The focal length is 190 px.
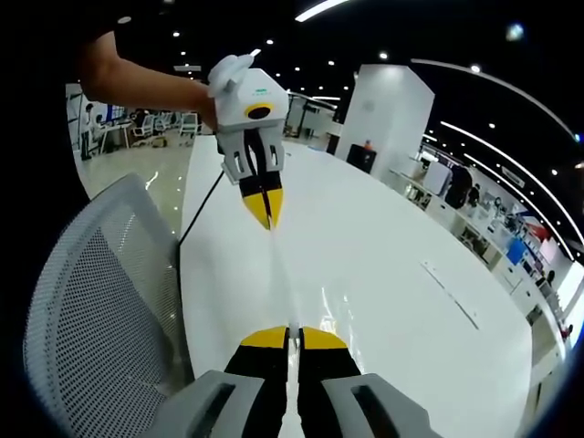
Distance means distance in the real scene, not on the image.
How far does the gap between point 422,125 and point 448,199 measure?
1482mm

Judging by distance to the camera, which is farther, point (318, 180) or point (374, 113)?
point (374, 113)

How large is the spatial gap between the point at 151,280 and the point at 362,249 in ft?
1.45

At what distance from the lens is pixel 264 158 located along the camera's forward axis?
8.34 inches

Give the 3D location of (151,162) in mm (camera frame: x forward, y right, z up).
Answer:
(3004, -2903, 1466)

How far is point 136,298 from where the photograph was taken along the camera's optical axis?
0.541 feet

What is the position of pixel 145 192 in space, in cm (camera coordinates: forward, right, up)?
(25.2, -24.9, 7.1)

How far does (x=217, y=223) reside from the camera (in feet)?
1.31

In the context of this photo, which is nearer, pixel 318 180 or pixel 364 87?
pixel 318 180

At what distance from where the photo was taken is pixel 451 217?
1676 millimetres

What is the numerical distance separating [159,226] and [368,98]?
3.31m

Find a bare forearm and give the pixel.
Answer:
(137, 78)

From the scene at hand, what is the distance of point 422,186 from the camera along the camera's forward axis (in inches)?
80.36

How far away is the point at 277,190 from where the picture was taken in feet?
0.73

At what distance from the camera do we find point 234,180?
0.686 ft

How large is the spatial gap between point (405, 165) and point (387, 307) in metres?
2.67

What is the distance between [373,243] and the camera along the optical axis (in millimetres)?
492
